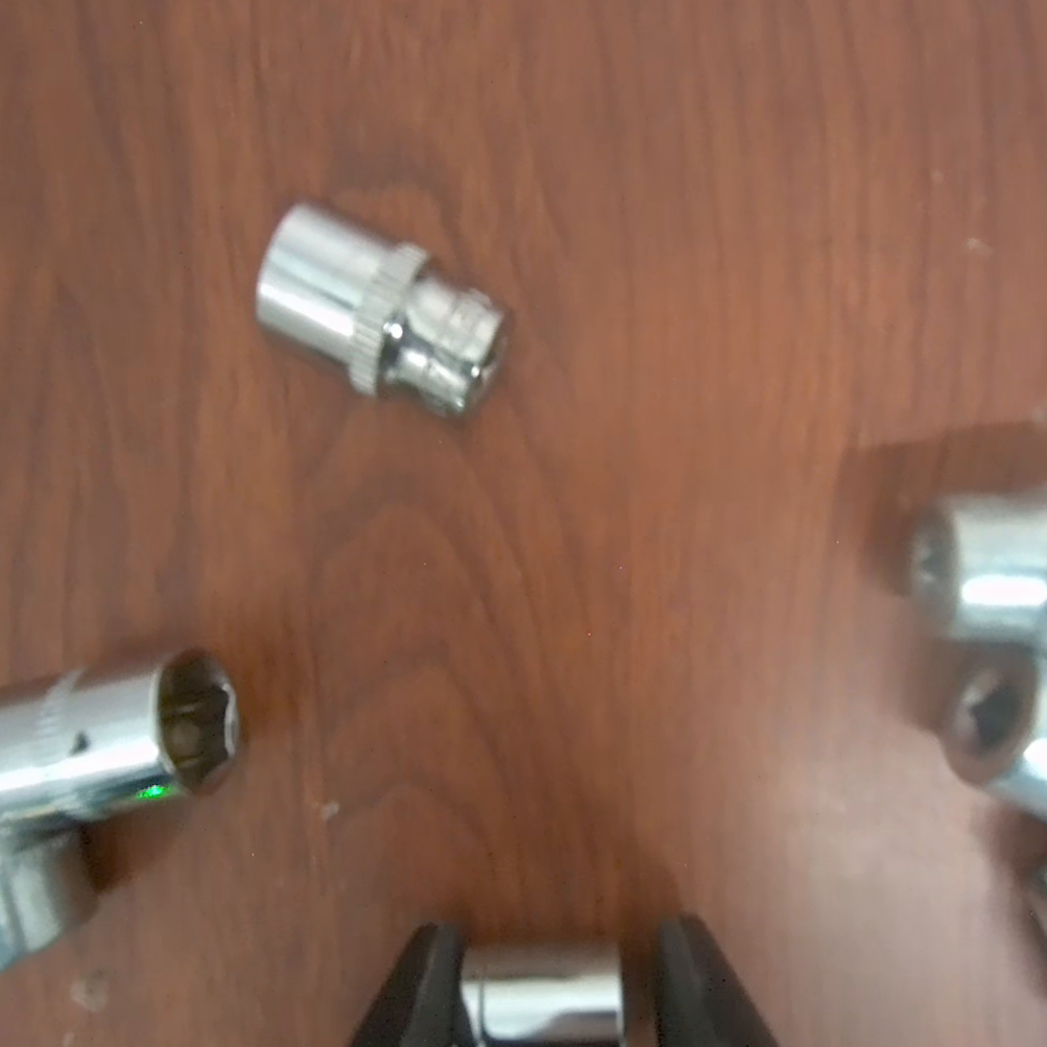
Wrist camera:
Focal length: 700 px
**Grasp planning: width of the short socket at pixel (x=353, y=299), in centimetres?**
Something like 1.5 centimetres.

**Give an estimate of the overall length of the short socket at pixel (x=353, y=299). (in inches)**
About 1.1 inches, I think.

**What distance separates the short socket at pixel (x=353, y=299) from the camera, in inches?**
Maybe 3.0 inches.

